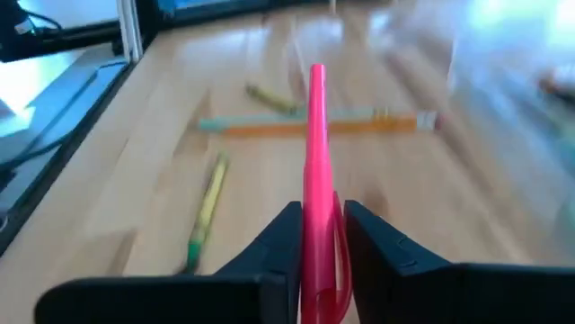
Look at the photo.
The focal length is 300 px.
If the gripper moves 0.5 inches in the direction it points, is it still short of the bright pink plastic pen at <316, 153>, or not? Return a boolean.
True
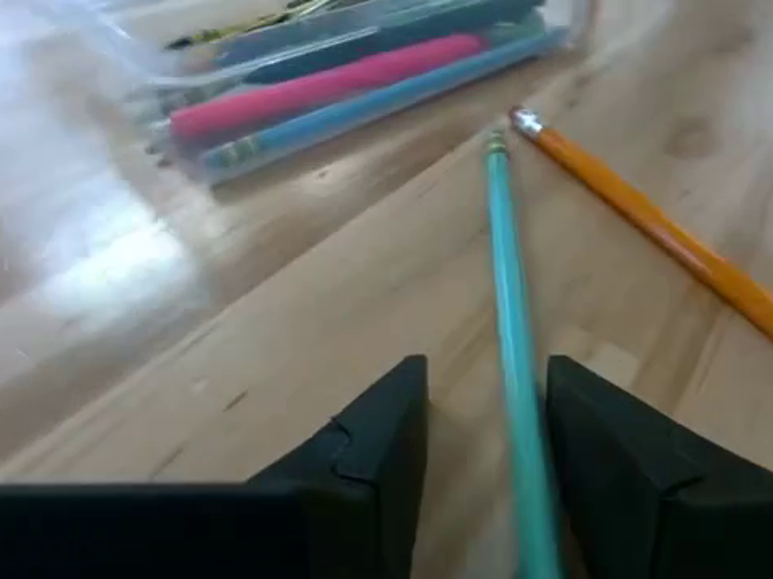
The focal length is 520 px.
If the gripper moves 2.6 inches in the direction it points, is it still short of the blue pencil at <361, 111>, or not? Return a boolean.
True
